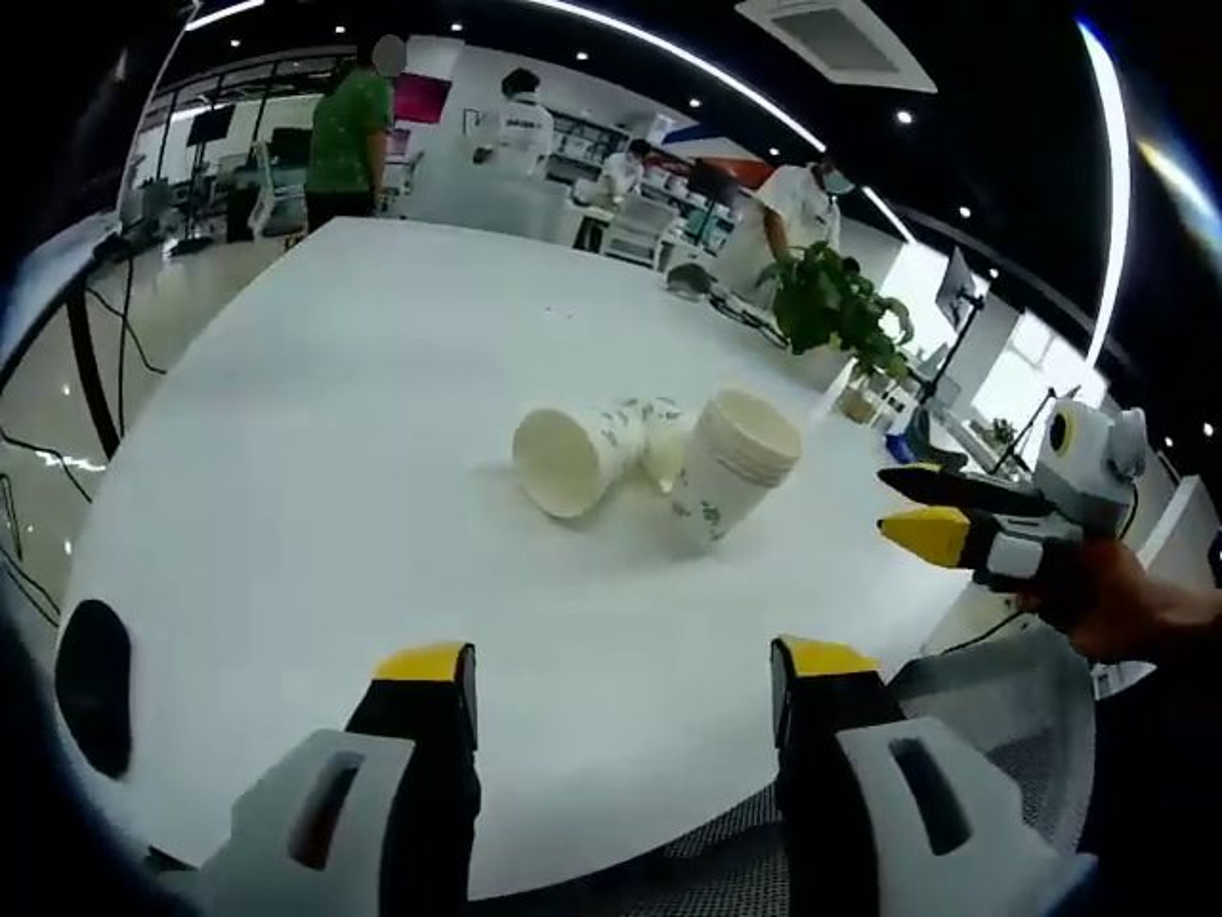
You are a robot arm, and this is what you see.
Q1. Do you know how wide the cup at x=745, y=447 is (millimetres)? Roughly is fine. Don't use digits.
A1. sixty-five millimetres

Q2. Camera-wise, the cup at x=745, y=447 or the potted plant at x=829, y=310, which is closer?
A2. the cup

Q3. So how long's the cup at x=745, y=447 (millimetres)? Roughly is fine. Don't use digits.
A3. one hundred six millimetres

